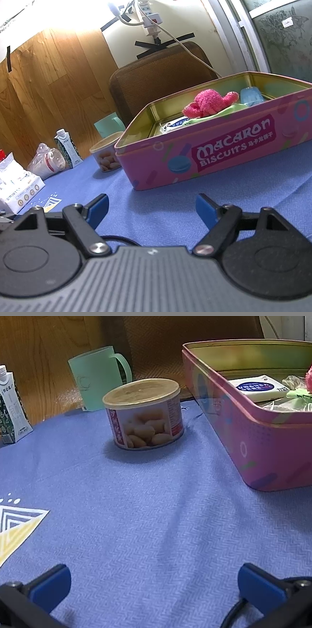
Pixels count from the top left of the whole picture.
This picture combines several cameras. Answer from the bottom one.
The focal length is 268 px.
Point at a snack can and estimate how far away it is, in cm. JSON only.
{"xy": [146, 416], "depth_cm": 25.1}
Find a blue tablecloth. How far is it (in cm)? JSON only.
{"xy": [144, 509], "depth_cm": 20.6}
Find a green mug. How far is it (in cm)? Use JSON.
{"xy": [96, 376], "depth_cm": 38.6}
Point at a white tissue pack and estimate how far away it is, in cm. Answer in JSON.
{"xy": [257, 387], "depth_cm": 33.2}
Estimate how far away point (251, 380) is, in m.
0.357
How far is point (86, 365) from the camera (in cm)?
37.2
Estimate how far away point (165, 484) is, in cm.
22.5
